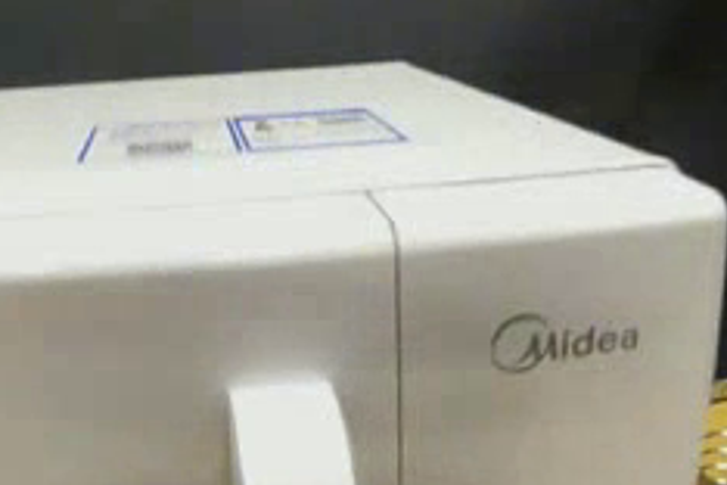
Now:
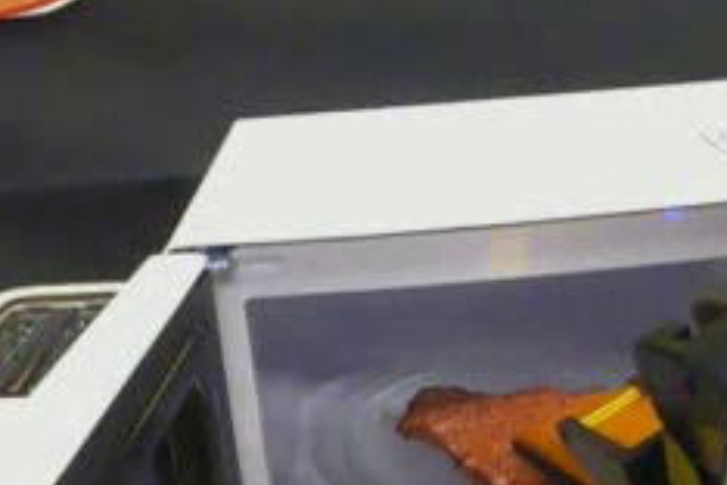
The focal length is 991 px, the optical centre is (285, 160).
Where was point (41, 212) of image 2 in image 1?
out of view
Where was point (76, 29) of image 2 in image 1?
out of view
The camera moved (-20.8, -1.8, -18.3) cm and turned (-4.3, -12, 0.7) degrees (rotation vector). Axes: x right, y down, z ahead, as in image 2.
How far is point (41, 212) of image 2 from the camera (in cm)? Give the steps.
Same point in image 1: out of view, so can't triangulate
Depth: about 75.4 cm
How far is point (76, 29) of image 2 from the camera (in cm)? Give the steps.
Same point in image 1: out of view, so can't triangulate
Depth: about 73.9 cm
